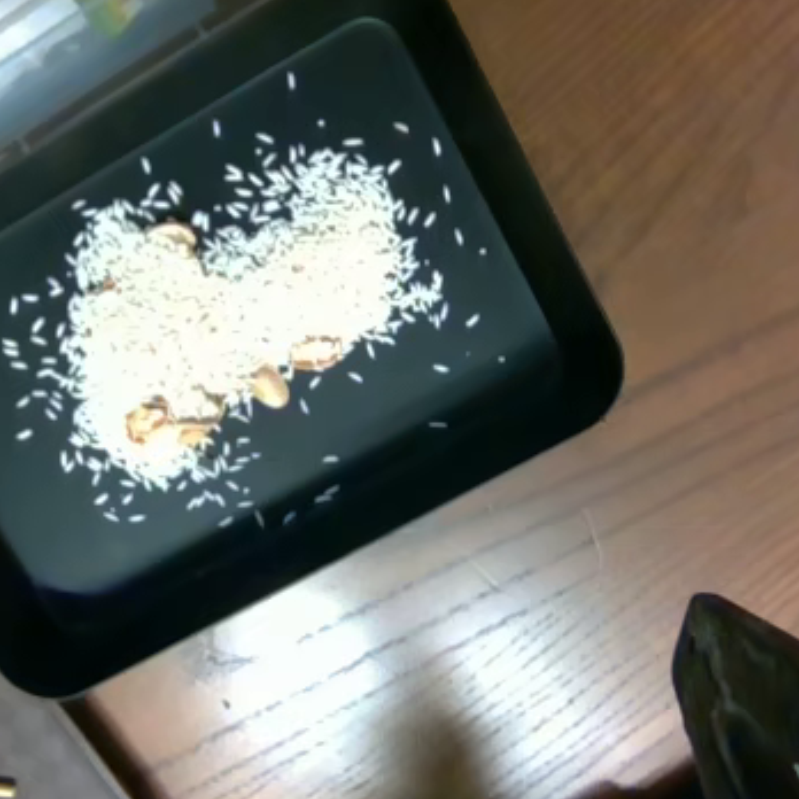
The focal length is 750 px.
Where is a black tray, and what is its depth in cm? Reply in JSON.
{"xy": [79, 586], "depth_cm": 33.1}
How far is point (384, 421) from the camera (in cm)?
31.4
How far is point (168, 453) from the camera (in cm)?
31.7
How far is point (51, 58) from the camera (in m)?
0.277
